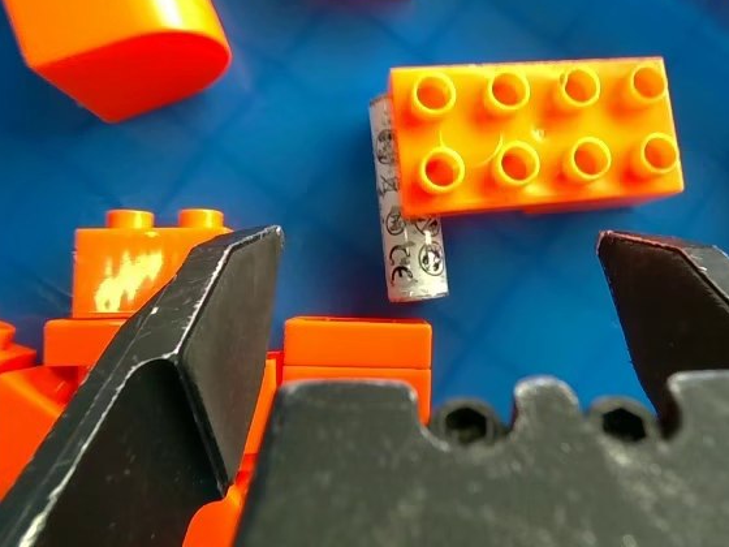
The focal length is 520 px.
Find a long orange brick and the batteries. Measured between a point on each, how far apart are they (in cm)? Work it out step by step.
Long orange brick: pixel (534, 138), depth ≈ 10.0 cm
Batteries: pixel (409, 235), depth ≈ 10.4 cm
Difference in the image plane ≈ 3.1 cm
Depth difference = 10.4 - 10.0 = 0.4 cm
Total distance = √(difference in the image plane² + depth difference²) = √(3.1² + 0.4²) = 3.1 cm
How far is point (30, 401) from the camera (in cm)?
9.5
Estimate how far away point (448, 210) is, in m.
0.097
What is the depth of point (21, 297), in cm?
11.0
